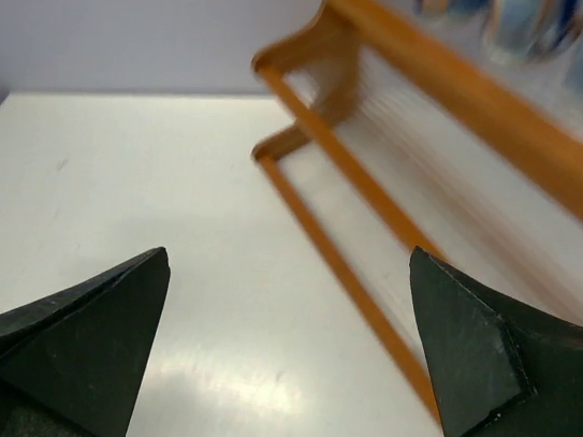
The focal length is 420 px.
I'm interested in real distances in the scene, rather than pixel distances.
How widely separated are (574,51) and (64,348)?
0.844ft

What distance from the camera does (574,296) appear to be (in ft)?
1.41

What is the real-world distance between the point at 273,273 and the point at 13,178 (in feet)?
1.69

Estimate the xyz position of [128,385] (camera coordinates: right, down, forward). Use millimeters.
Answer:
(-46, 47, 120)

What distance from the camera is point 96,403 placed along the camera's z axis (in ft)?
0.34

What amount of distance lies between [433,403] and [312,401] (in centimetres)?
12.0

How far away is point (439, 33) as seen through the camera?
26.8 centimetres

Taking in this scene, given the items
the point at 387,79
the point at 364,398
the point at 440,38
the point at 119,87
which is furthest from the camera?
the point at 119,87

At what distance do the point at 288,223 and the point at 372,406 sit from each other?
24.2 centimetres

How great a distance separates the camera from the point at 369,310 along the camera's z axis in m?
0.46

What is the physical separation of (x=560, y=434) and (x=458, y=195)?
0.49 meters

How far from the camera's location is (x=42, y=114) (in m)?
0.81

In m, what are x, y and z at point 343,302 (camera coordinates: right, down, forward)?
(0.059, 0.096, 0.487)

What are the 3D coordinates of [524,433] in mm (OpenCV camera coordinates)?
(40, 37, 72)

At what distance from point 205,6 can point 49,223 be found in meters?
0.40

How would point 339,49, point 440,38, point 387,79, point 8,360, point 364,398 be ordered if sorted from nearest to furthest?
point 8,360
point 440,38
point 364,398
point 339,49
point 387,79

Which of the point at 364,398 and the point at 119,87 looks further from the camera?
the point at 119,87

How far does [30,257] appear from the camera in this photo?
62.3cm

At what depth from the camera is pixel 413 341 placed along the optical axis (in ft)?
1.42

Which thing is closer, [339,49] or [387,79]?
[339,49]

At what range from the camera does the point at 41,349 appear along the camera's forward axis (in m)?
0.08

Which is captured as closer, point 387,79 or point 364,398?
point 364,398

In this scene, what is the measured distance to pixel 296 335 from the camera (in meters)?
0.48
